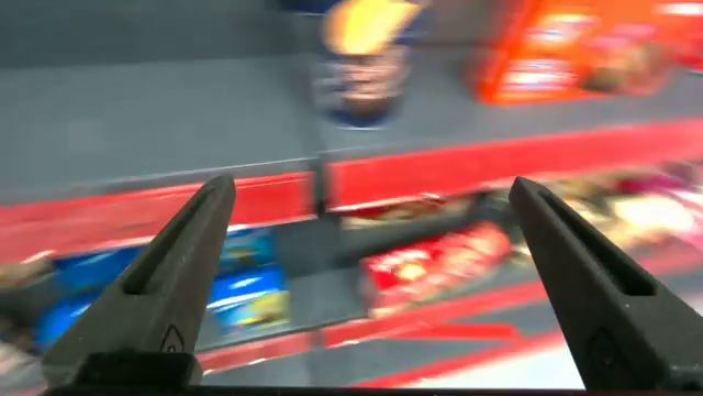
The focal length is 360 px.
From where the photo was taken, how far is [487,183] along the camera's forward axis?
34.5cm

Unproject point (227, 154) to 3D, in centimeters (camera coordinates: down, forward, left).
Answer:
(-3.3, 27.9, 9.5)

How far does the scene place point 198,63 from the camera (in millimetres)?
340

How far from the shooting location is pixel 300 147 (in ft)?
0.964

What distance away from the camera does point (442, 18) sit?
1.441 ft

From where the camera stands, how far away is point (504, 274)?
685mm

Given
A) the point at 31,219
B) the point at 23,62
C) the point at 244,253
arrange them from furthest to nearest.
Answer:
the point at 244,253, the point at 23,62, the point at 31,219

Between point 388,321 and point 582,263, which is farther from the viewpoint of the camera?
point 388,321

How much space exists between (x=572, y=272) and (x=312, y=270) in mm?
619

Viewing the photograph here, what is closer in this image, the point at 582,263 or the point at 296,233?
the point at 582,263

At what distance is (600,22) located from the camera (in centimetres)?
29.5

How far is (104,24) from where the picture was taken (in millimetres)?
358

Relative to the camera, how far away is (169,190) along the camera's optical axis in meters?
0.262

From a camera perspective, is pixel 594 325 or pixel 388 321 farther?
pixel 388 321

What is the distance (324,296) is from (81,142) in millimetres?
473

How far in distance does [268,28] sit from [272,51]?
0.148ft

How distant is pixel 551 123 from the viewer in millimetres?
338

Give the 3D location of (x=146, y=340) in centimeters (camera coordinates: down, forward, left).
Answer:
(2.7, 6.6, 3.8)

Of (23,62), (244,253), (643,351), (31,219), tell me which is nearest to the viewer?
(643,351)

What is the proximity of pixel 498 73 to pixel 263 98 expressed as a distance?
0.212m

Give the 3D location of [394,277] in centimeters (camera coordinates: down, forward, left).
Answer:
(12.8, 56.6, -7.1)

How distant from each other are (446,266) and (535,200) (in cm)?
50.5

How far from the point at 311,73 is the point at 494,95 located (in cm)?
17.6
